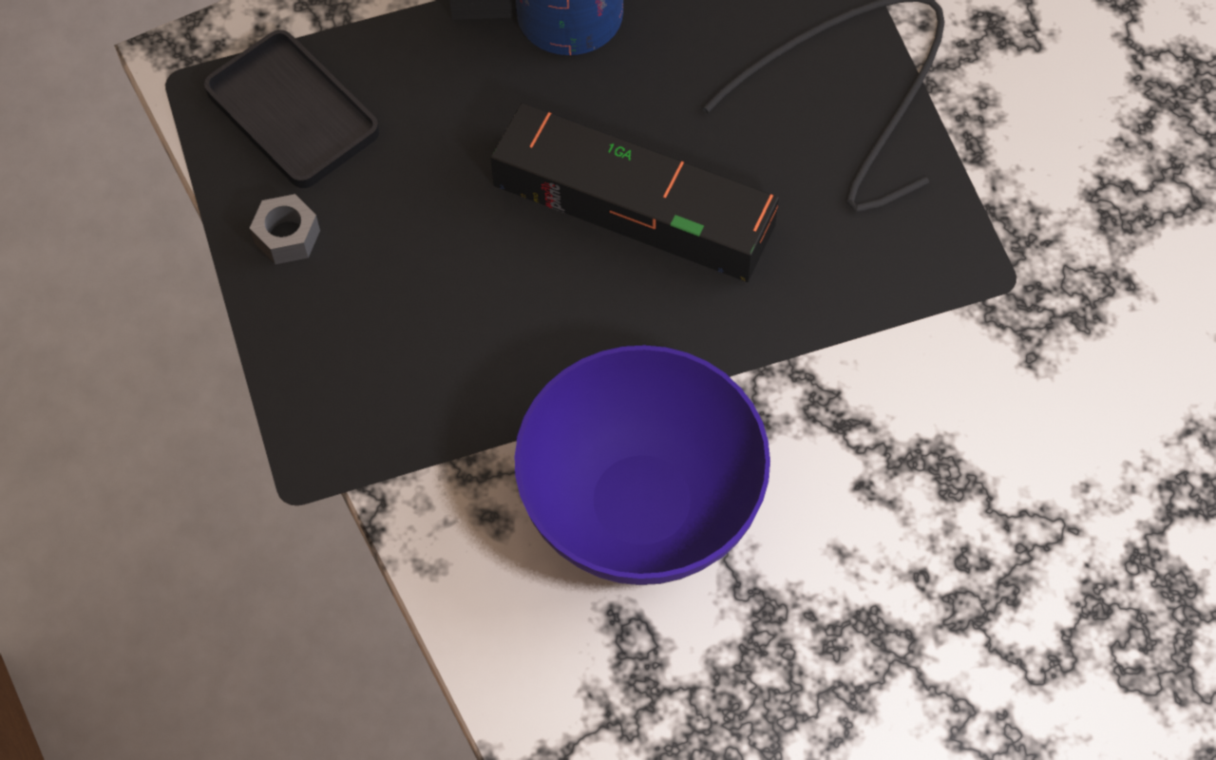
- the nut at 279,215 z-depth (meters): 1.3
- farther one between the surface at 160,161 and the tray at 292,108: surface at 160,161
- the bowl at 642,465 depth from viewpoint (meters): 1.3
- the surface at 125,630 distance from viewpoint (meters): 2.1
